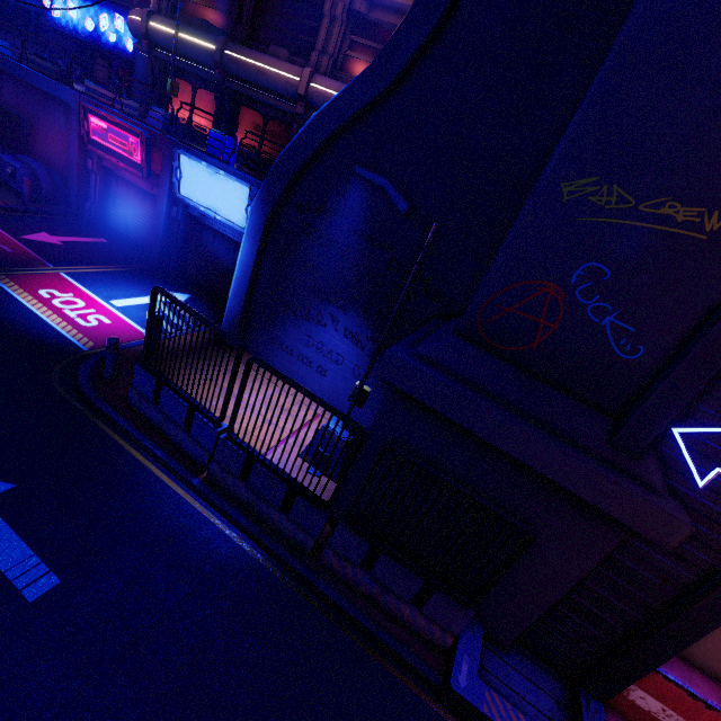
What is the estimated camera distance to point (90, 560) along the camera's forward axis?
5324 mm

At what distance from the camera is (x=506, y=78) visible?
700 centimetres

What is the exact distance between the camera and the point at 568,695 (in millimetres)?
6094

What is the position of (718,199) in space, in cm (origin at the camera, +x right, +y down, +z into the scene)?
(404, -181, 407)

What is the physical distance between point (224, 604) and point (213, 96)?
22.8 m

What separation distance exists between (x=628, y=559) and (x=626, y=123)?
5.95 metres

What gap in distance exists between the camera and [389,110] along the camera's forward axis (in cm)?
803

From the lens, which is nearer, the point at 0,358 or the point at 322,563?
the point at 322,563

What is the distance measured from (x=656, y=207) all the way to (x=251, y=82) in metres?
18.9

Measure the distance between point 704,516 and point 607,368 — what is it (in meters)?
2.35

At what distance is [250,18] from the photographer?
16719 mm

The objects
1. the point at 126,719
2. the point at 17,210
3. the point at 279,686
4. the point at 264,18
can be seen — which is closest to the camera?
the point at 126,719

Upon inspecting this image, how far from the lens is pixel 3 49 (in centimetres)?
1648

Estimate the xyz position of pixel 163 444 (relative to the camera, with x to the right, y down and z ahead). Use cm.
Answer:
(-400, 171, 733)

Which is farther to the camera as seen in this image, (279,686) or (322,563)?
(322,563)

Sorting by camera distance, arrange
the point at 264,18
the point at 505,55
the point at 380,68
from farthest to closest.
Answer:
the point at 264,18, the point at 380,68, the point at 505,55

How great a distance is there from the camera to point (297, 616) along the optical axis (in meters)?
5.74

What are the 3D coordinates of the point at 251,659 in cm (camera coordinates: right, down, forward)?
(-152, 419, 505)

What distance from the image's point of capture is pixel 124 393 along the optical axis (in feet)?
26.5

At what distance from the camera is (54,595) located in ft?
15.9

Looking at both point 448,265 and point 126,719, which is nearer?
point 126,719

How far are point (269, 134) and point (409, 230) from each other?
13922 millimetres

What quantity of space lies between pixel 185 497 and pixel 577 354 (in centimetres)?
705
